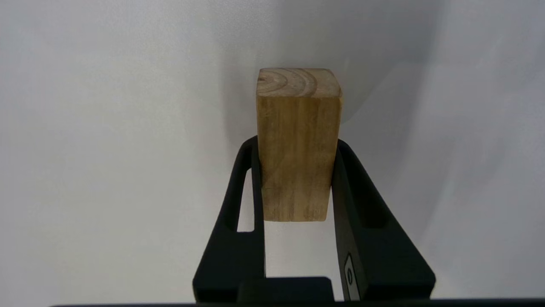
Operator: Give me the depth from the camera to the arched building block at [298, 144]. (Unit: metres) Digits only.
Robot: 0.101
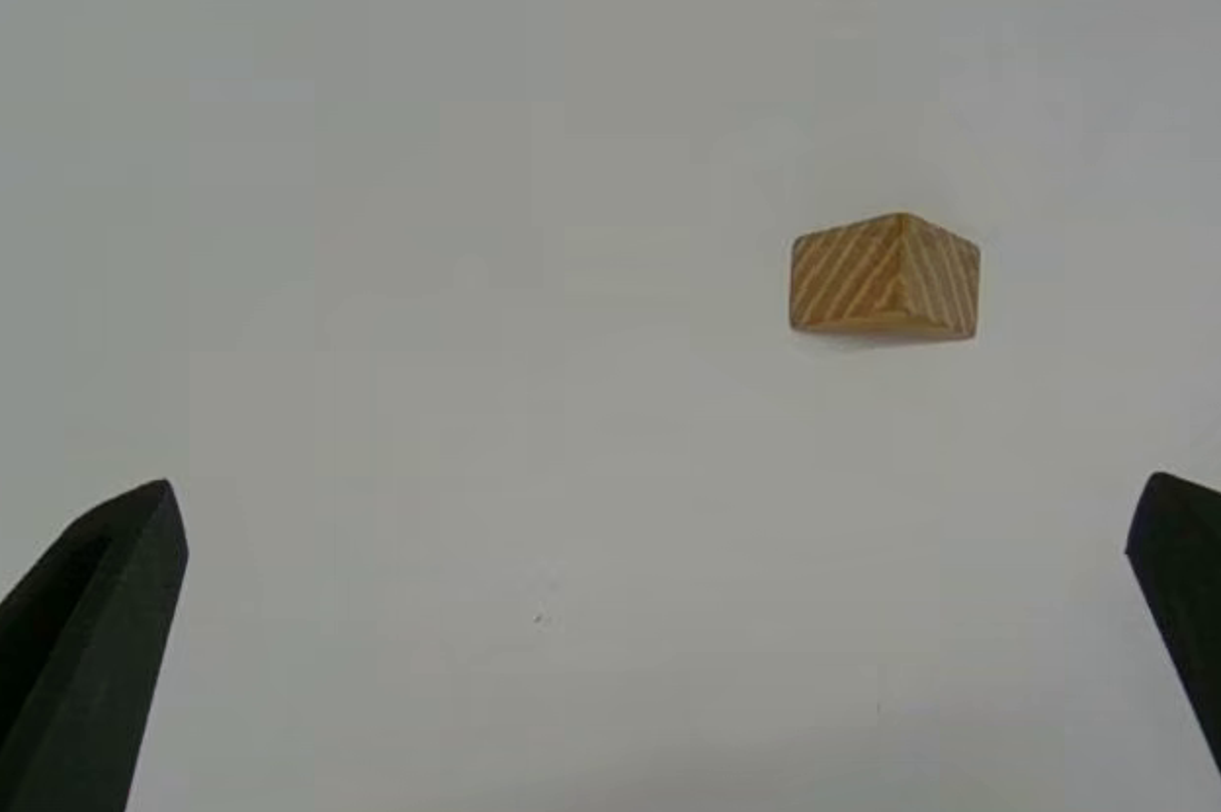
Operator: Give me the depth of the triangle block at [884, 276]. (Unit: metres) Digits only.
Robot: 0.313
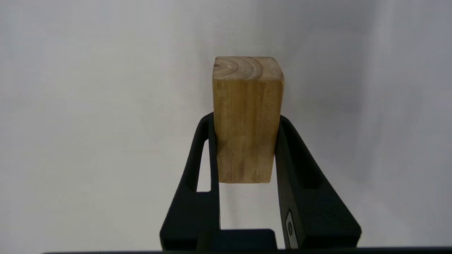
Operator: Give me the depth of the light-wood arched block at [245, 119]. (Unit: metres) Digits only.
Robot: 0.103
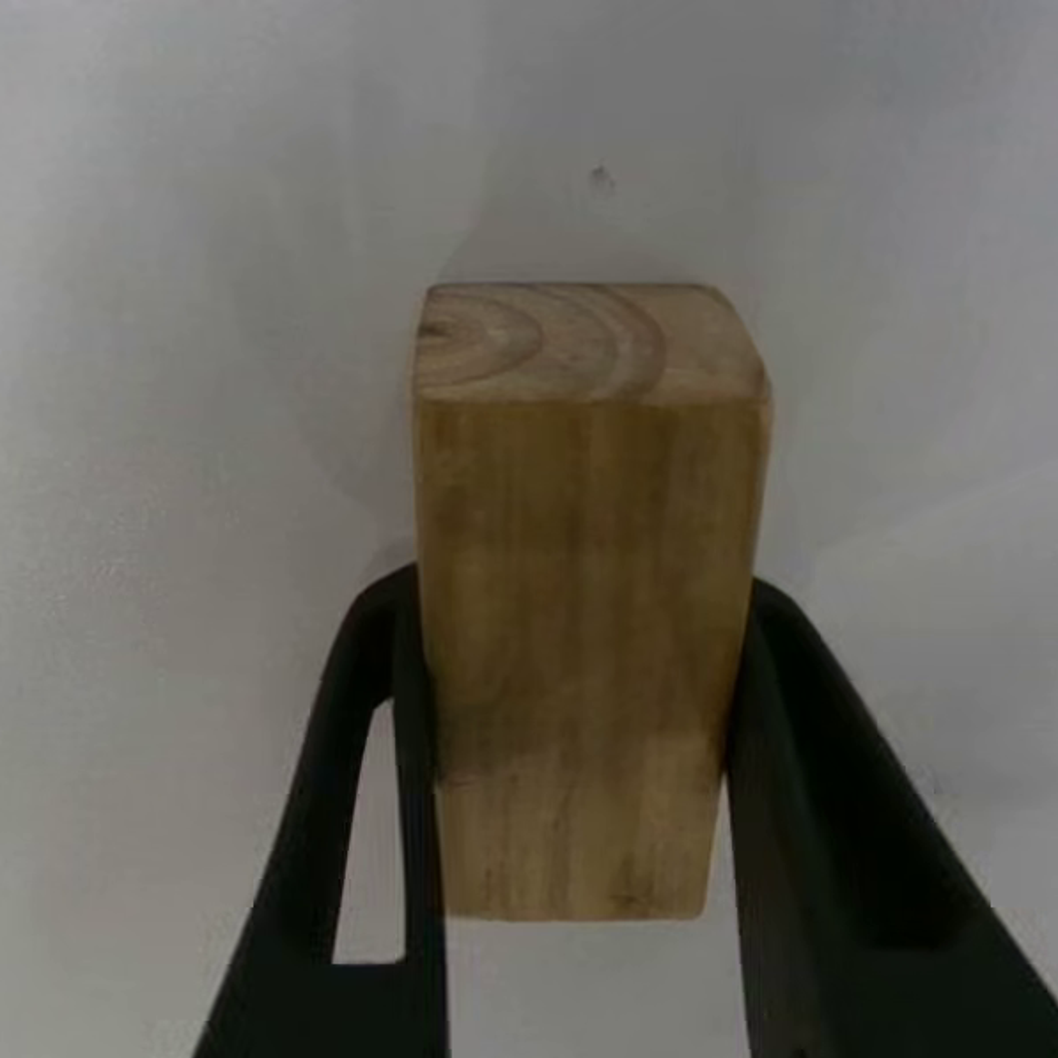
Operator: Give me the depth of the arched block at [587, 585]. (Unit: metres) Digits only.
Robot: 0.100
